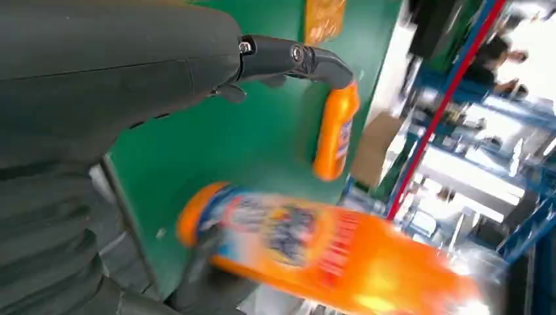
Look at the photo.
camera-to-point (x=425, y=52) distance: 718 mm
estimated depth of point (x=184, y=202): 369 mm
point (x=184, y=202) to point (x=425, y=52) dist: 690 mm
